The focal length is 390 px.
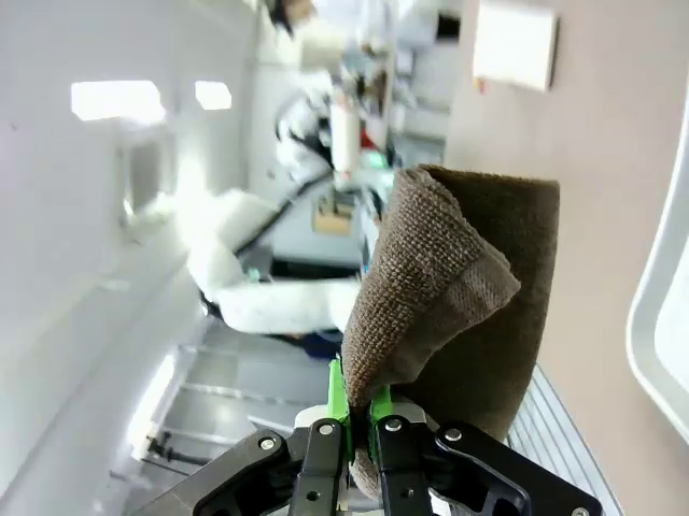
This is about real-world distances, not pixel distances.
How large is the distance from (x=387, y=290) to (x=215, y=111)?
4322mm

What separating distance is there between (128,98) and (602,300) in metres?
2.819

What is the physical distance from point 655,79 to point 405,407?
36.6cm

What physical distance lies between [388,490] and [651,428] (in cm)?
30.9

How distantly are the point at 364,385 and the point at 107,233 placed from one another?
2.652m

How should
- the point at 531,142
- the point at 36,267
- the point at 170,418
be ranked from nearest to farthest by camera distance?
the point at 531,142, the point at 36,267, the point at 170,418

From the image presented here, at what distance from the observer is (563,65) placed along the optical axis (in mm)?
404

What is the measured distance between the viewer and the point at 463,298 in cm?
11.2

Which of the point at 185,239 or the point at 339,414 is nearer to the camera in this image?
the point at 339,414

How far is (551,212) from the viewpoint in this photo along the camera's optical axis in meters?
0.118

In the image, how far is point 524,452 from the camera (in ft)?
1.421

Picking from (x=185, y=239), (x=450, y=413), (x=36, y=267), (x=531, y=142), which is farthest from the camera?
(x=185, y=239)

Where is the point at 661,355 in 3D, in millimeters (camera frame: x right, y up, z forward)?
(255, -72, 237)

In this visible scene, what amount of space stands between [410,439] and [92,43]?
2.532 m

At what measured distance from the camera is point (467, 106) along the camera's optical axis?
0.774 metres

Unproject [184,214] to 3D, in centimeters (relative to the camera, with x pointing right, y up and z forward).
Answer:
(-151.0, 48.1, 349.1)

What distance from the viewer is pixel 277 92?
16.178 ft

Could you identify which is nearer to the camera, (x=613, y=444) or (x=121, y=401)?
(x=613, y=444)

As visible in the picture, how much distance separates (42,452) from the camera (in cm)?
154.1

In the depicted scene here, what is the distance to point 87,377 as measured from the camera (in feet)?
6.791

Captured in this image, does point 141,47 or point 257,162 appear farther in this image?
point 257,162

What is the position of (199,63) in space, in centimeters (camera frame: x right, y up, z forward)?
(-136.9, 190.4, 321.0)

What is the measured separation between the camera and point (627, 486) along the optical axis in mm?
245
